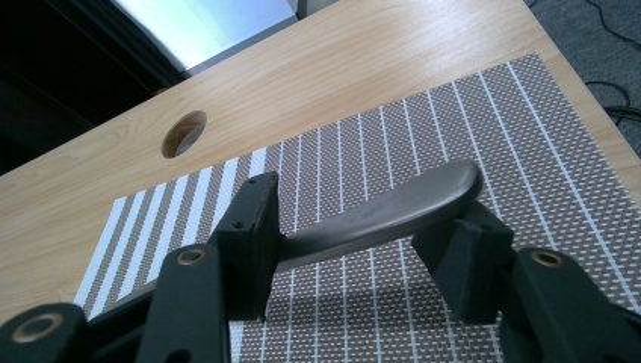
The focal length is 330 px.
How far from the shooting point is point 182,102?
1.009ft

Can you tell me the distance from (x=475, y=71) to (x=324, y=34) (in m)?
0.128

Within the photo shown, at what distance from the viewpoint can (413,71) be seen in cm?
18.3

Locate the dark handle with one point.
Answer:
(393, 217)

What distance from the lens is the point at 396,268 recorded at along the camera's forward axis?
13.1cm

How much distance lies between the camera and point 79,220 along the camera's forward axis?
0.281 m

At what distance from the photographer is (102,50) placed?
115.9cm

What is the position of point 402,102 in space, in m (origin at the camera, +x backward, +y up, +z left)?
(-0.175, 0.042, -0.044)

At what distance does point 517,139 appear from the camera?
0.135 meters

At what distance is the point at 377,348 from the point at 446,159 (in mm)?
83

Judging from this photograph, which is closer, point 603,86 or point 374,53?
point 374,53

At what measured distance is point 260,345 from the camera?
14.0 centimetres

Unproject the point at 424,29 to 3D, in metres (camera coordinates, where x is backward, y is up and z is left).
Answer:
(-0.198, 0.092, -0.063)

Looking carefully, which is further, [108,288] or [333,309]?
[108,288]

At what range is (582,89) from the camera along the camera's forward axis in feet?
0.436

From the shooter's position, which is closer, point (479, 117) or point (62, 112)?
point (479, 117)

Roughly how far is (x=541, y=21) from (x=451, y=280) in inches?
44.34

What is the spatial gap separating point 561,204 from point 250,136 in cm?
17.6
